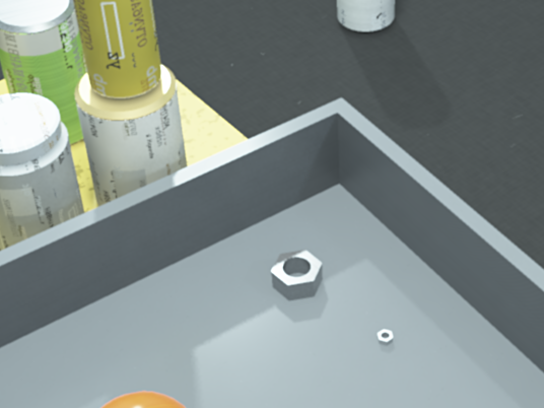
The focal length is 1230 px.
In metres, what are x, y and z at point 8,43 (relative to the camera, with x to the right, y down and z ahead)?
(-0.202, -0.123, 0.955)

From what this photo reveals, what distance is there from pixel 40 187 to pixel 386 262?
25.6cm

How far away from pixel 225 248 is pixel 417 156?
7.21 inches

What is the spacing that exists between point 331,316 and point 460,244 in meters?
0.105

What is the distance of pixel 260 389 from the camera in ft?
2.710

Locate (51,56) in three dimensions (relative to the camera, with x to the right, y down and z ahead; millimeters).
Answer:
(-171, -114, 963)

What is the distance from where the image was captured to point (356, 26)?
1122 mm

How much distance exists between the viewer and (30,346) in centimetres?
86.7

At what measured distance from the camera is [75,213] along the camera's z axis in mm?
928

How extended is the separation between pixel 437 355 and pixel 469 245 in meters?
0.079

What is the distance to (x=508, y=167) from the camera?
3.219 feet

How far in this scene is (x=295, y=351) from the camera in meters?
0.848

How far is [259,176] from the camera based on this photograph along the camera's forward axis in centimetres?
91.7

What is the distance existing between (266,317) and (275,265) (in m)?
0.039

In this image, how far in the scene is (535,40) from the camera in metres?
1.108

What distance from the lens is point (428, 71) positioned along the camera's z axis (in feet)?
3.549

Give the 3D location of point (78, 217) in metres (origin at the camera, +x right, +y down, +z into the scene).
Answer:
(-0.133, 0.009, 0.855)
